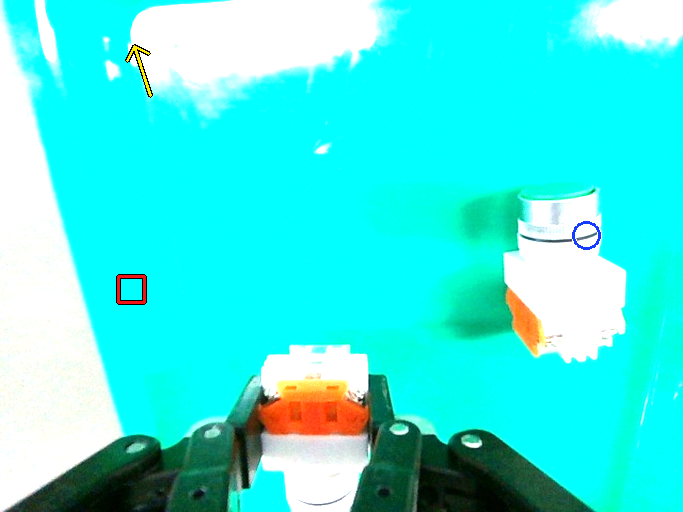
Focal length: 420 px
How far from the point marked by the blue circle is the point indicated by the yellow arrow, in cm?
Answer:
17.6
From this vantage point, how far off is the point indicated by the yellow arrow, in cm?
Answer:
15.1
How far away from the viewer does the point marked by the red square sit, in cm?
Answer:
16.0
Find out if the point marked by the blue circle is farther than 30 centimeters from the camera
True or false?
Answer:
False
